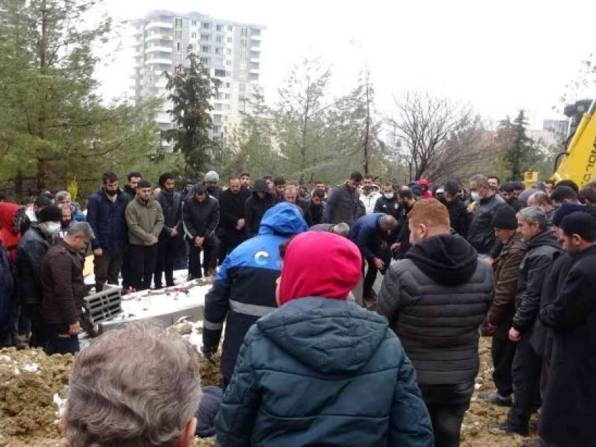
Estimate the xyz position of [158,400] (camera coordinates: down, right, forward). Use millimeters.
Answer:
(423, -333, 1483)

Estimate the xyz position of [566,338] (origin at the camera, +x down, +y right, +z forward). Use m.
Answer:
(0.81, 1.88, 4.33)

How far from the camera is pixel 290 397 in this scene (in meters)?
2.17

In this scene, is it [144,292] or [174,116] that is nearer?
[144,292]

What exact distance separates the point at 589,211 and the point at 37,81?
10.5 m

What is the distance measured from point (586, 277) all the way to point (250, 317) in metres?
2.26

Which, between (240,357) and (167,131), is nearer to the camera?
(240,357)

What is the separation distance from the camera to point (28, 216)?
28.1ft

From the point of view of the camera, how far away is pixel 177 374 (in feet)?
5.05

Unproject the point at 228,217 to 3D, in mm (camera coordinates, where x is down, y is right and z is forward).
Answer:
(-110, -1334, 11940)

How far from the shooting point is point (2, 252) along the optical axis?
6559 millimetres

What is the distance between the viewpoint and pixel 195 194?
438 inches

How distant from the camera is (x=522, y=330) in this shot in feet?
17.1

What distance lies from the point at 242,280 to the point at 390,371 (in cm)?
202

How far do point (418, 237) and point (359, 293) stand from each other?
512cm

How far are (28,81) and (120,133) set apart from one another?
6859 millimetres

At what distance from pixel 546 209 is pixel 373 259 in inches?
102

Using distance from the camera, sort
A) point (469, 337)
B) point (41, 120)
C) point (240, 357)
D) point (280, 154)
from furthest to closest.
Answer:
point (280, 154) > point (41, 120) > point (469, 337) > point (240, 357)

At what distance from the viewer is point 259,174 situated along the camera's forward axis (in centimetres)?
3072

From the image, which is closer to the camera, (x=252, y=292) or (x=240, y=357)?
(x=240, y=357)

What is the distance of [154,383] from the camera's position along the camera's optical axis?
149 cm

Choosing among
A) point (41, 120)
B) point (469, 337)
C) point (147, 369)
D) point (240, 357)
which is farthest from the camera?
point (41, 120)

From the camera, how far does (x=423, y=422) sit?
2.34m
